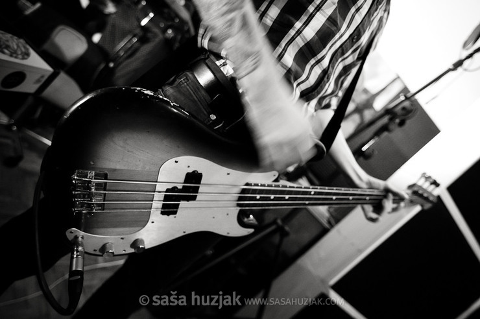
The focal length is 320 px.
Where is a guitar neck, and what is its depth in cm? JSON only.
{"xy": [306, 196], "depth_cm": 89.5}
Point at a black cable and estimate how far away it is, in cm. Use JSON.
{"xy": [40, 275], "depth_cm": 56.8}
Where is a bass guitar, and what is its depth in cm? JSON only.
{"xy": [166, 174], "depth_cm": 65.9}
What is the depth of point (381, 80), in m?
1.142
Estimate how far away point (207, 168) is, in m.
0.691
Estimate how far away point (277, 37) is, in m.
0.674
